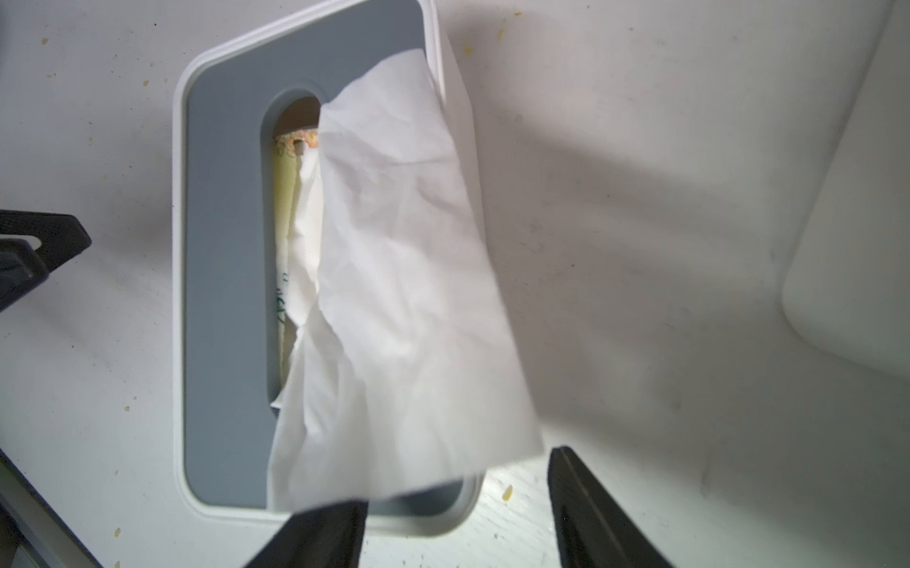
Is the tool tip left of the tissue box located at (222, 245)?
no
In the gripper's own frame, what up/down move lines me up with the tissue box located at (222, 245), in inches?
The up/down move of the end effector in its own frame that lines it up with the tissue box located at (222, 245) is 1.7 in up.
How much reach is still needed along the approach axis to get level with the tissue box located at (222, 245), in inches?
The approach-axis offset between the TCP and the tissue box located at (222, 245) is 2.3 in.
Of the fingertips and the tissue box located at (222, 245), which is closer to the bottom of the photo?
The fingertips are closer to the bottom edge than the tissue box located at (222, 245).
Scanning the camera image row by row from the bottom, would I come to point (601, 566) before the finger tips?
Yes.
